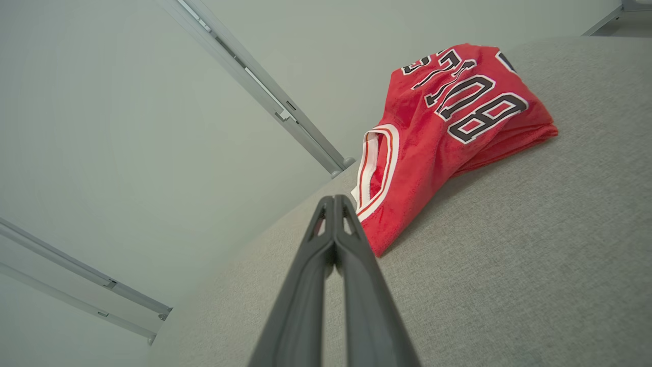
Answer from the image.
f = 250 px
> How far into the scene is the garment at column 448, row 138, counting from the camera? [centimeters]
About 23.6 cm
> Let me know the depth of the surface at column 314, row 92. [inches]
About 27.4 in
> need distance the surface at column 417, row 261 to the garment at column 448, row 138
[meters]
About 0.120 m
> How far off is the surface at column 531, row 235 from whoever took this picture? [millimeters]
About 182 mm
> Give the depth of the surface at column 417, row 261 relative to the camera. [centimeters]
About 23.2 cm
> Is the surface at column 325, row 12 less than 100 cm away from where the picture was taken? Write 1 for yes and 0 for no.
1
